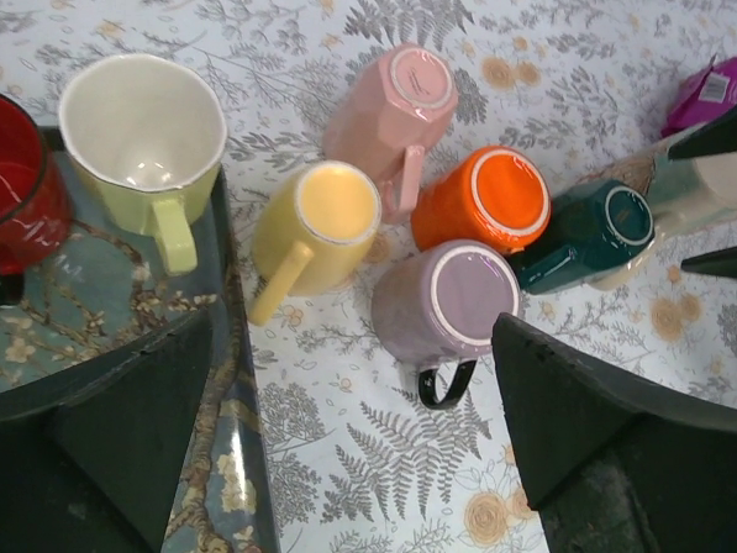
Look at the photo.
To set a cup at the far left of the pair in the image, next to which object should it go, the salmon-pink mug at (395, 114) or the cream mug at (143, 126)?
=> The cream mug.
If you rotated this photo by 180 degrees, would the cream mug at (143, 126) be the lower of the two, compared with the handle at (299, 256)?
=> Yes.
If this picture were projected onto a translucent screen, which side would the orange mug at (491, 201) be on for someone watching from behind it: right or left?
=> Left.
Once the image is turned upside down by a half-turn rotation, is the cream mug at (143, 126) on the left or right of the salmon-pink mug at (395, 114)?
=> Right.
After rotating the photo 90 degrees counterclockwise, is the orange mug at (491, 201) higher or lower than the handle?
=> Higher.
